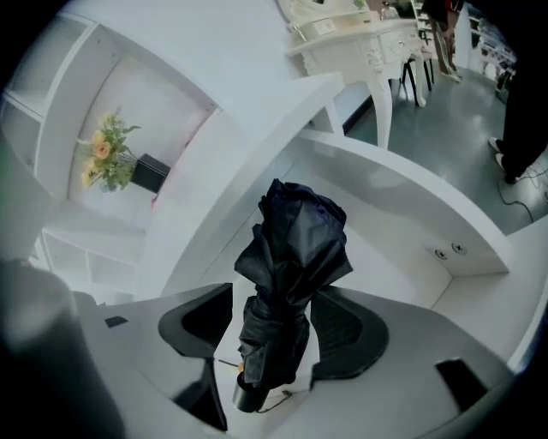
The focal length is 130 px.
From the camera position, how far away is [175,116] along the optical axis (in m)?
0.335

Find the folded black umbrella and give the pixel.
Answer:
(292, 249)

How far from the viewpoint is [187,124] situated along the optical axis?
14.78 inches

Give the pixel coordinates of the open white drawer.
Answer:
(411, 214)

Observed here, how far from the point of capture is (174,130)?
1.191 feet

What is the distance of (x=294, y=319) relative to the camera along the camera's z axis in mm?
85

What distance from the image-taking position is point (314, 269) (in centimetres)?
7.9

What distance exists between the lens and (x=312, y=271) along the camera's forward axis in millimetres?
79

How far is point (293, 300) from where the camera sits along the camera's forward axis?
0.080m
